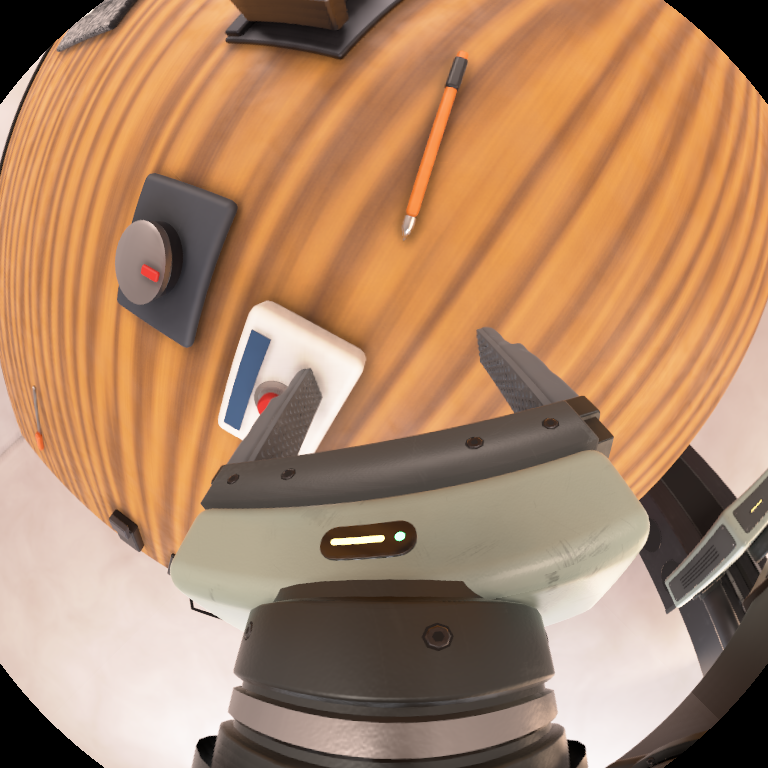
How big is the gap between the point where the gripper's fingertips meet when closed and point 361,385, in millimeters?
50

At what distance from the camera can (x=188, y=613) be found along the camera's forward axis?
1.08 m

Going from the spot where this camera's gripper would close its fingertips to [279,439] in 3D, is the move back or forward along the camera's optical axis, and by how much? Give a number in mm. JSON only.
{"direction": "back", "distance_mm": 58}

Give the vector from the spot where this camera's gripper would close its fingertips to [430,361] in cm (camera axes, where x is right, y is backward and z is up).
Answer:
(2.8, -2.9, 0.4)

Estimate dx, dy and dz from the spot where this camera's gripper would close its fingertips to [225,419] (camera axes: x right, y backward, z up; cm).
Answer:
(-13.8, -2.5, -4.2)

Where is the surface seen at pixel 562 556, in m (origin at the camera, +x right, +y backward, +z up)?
(0.029, -0.034, -0.028)

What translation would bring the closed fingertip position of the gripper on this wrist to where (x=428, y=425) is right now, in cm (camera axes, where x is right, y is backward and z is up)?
(3.0, -5.6, -4.8)

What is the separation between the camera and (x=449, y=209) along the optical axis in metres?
0.16

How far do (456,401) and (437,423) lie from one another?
0.03m

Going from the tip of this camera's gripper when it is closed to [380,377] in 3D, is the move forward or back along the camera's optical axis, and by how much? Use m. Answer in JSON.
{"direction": "forward", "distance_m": 0.037}

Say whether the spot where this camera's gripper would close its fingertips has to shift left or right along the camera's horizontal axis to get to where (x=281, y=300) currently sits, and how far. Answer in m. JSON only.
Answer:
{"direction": "left", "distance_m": 0.084}

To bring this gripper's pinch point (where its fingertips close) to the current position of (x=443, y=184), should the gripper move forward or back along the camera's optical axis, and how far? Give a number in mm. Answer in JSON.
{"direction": "back", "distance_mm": 29}

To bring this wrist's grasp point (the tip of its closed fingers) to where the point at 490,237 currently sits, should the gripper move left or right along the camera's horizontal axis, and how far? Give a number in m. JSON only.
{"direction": "right", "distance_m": 0.066}

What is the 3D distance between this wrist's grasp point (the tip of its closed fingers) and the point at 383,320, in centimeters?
3.8

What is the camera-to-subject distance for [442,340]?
0.21m

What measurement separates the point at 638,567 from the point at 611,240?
144.2cm

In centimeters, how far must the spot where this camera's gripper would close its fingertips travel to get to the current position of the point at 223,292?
14.8

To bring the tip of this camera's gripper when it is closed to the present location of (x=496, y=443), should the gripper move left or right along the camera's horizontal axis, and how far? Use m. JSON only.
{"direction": "right", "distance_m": 0.019}

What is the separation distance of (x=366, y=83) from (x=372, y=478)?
238 mm

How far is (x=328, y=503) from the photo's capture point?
0.06m
